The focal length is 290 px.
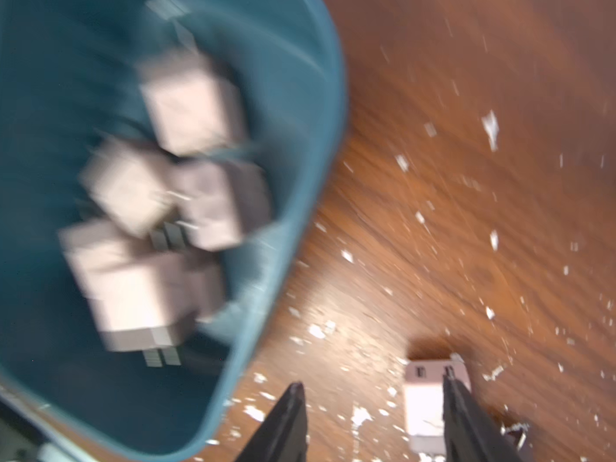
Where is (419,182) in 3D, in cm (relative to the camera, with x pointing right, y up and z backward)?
(6.9, 2.7, -17.0)

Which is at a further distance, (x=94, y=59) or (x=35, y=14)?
(x=94, y=59)

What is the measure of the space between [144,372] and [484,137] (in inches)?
10.36

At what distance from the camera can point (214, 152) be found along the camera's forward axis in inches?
8.02

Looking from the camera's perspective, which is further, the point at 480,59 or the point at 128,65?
the point at 128,65

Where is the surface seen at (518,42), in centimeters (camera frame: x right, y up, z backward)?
(11.4, 9.5, -14.2)

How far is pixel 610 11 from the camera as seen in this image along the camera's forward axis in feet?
0.416

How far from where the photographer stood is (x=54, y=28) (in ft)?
0.585

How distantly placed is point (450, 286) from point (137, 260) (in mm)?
192

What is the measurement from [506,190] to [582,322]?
91mm

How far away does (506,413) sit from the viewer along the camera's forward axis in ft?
0.581

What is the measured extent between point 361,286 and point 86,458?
0.989 ft

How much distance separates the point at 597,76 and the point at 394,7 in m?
0.114

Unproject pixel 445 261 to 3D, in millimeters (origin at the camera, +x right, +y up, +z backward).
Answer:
(88, -18, -173)

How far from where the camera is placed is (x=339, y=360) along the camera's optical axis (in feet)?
0.677

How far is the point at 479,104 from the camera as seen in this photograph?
0.153 meters

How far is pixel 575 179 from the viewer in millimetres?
143

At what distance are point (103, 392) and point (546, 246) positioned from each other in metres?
0.286

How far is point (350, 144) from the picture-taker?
17.8cm

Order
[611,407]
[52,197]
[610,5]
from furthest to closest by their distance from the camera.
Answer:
[52,197] → [611,407] → [610,5]

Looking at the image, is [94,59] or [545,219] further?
[94,59]

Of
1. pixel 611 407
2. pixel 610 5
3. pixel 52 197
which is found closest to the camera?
pixel 610 5

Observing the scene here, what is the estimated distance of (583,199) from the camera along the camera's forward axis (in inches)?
5.65
